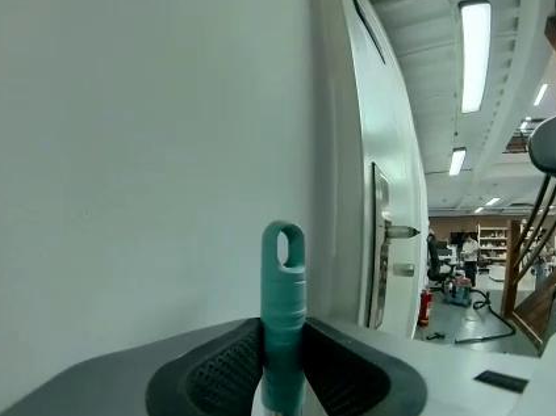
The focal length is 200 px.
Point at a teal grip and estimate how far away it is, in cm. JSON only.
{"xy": [283, 278], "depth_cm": 9.2}
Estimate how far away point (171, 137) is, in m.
0.09
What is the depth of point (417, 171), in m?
1.16
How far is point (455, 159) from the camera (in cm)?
260.6
